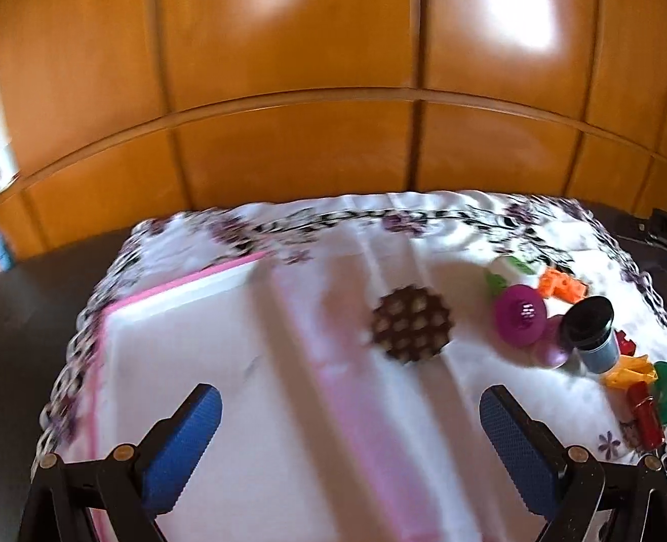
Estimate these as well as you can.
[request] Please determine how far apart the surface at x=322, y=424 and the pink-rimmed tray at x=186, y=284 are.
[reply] 0.192 metres
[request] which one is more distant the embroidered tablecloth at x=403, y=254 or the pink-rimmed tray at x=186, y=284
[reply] the embroidered tablecloth
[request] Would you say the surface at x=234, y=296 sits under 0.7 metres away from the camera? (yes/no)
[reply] yes
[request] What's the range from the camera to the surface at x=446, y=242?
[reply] 0.374 metres
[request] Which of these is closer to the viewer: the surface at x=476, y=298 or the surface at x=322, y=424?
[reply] the surface at x=322, y=424
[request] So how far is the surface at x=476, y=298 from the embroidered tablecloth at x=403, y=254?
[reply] 0.099 metres
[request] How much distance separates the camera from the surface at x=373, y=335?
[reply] 0.243 metres
